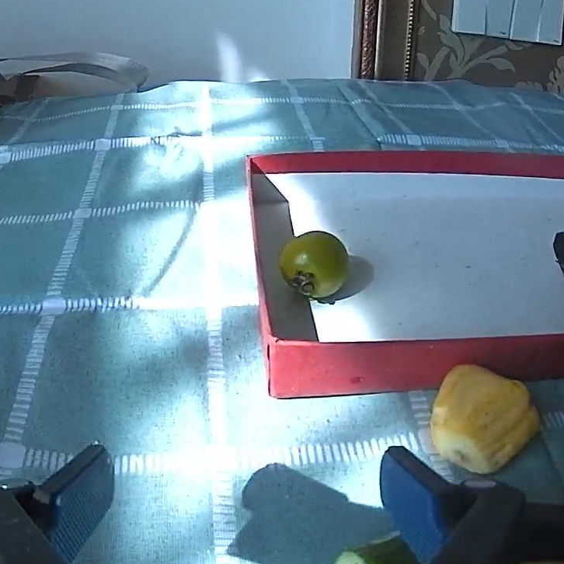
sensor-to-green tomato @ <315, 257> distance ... 11.3 inches
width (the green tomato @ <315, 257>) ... 1.3 inches
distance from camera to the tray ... 12.5 inches
